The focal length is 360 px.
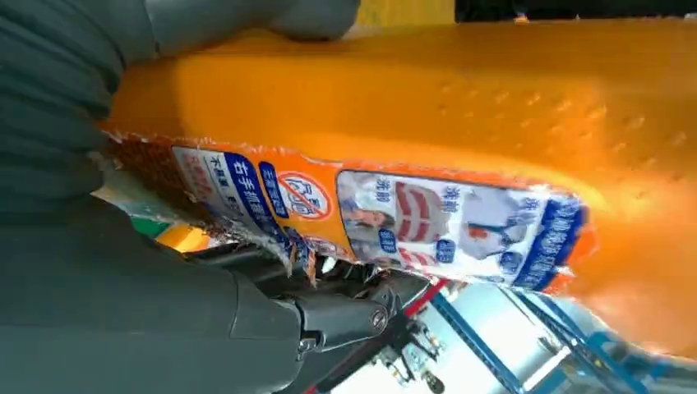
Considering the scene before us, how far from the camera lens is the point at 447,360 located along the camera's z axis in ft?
14.031

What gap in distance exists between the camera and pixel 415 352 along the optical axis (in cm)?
429.0
